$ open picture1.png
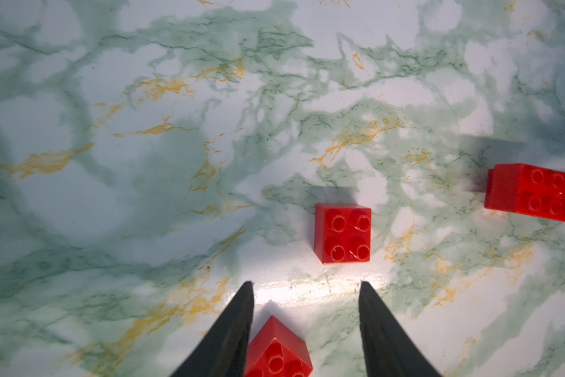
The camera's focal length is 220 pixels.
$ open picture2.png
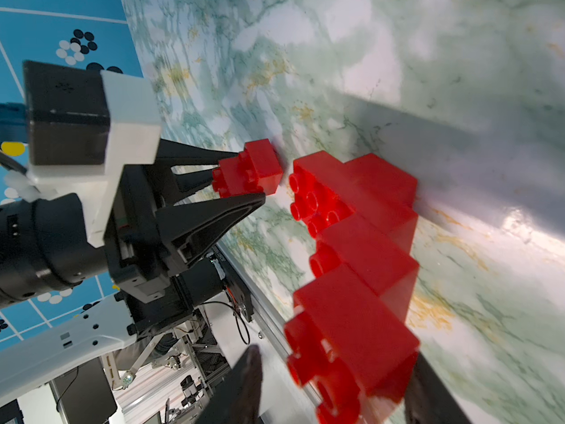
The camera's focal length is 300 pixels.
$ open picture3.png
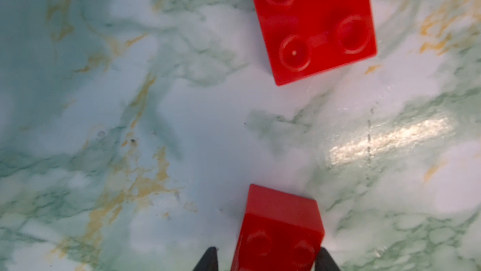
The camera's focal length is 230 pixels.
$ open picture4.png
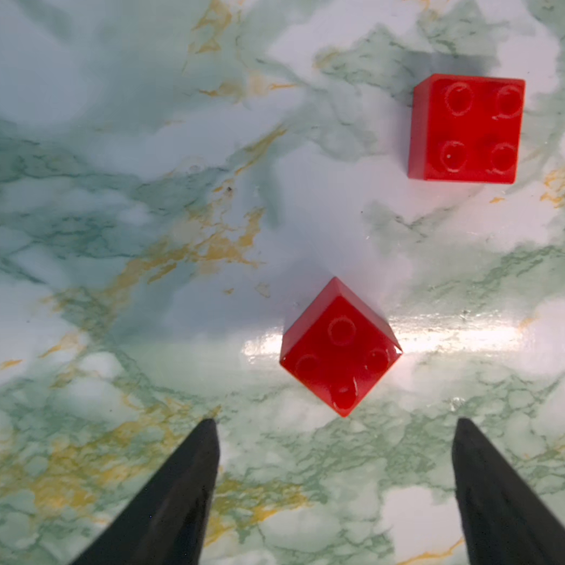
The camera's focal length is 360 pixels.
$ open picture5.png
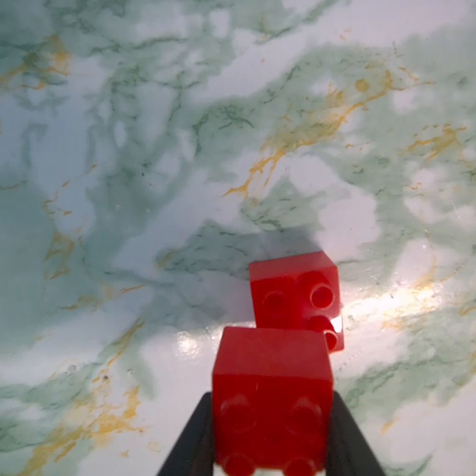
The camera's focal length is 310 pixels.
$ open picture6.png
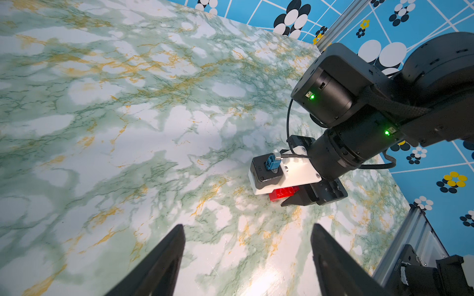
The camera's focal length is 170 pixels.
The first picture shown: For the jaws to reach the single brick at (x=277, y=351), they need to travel 0.6 in left, 2.2 in down and 0.2 in forward.
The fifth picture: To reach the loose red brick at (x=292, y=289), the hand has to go right.
